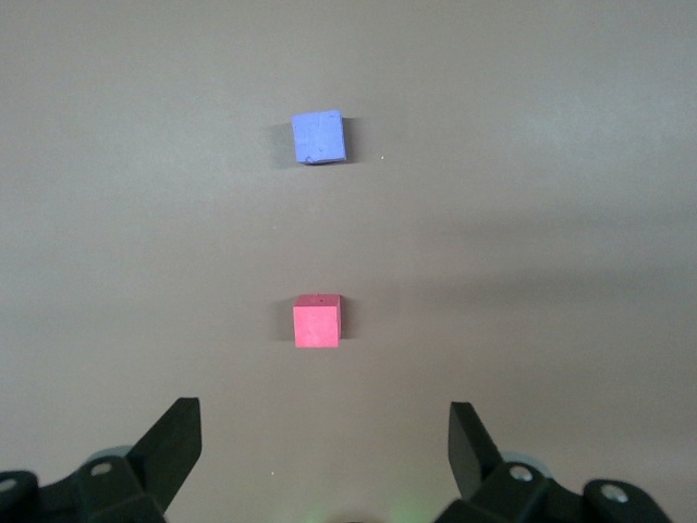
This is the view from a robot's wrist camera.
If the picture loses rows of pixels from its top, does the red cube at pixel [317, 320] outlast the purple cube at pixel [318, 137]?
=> yes
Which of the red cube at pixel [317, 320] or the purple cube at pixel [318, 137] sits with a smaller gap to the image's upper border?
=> the purple cube
